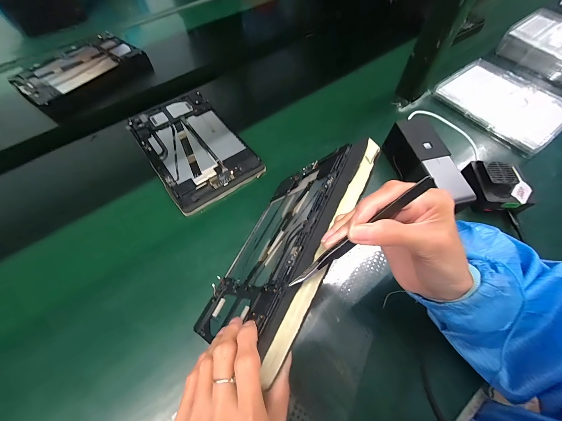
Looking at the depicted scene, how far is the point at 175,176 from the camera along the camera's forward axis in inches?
15.71

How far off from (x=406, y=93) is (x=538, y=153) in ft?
0.798

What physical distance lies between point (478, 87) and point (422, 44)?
0.826ft

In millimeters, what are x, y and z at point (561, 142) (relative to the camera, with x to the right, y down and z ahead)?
(495, -120, 428)

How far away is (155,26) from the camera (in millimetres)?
717

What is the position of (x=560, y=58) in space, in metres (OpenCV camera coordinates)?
(0.574, -0.314, 0.497)

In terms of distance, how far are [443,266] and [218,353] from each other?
15.9cm

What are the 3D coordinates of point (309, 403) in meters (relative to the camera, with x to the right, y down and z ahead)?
(0.031, 0.211, 0.264)

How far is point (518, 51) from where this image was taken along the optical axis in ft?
1.747

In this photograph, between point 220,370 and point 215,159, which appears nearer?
point 220,370

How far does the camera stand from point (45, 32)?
0.654 meters

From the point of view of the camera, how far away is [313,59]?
726 millimetres

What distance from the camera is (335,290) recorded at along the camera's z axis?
314 millimetres

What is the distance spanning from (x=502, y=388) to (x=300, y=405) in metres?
0.202

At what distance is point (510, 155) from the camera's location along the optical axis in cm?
43.0

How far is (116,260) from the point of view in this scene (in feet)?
1.542

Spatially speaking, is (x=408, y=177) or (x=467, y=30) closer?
(x=408, y=177)

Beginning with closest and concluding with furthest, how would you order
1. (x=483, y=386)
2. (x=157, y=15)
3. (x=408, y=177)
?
1. (x=483, y=386)
2. (x=408, y=177)
3. (x=157, y=15)

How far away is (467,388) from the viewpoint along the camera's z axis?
270 millimetres

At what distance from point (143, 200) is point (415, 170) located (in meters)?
0.533

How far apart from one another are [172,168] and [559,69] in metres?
0.800

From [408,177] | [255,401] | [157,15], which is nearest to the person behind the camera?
[255,401]

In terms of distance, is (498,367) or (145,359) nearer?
(498,367)
